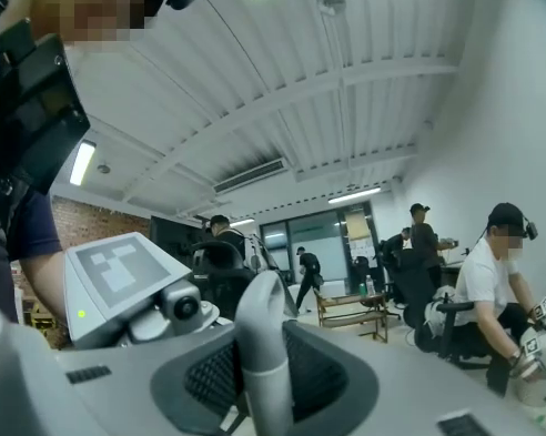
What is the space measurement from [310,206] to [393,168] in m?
2.429

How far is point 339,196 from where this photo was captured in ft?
12.429

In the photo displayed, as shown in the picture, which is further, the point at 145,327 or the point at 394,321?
the point at 394,321

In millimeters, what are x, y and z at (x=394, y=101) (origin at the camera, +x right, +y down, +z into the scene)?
(1667, -1641, 1800)

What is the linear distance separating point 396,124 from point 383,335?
3116 millimetres

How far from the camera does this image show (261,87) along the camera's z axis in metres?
1.647

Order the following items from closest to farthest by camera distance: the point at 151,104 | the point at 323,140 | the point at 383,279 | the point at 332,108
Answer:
the point at 151,104
the point at 332,108
the point at 323,140
the point at 383,279

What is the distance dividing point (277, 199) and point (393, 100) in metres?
3.387

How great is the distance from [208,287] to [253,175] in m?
2.335

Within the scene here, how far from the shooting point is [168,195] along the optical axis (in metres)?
3.512

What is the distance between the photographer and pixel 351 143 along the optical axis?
2.693 meters

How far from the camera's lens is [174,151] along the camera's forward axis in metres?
2.272

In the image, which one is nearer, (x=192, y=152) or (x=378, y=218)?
(x=192, y=152)

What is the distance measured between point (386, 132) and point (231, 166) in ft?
9.184

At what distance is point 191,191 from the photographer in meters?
3.532

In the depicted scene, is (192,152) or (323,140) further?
(323,140)

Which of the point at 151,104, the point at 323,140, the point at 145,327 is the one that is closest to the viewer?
the point at 145,327

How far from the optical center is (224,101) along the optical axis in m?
1.760

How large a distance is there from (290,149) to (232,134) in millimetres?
987

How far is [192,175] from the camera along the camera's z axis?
9.789 ft

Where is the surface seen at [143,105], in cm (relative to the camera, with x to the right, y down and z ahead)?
(-150.3, -137.3, 149.5)

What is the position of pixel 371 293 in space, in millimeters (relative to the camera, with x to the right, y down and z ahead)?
(1034, 767, 1498)

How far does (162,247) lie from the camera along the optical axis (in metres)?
1.537
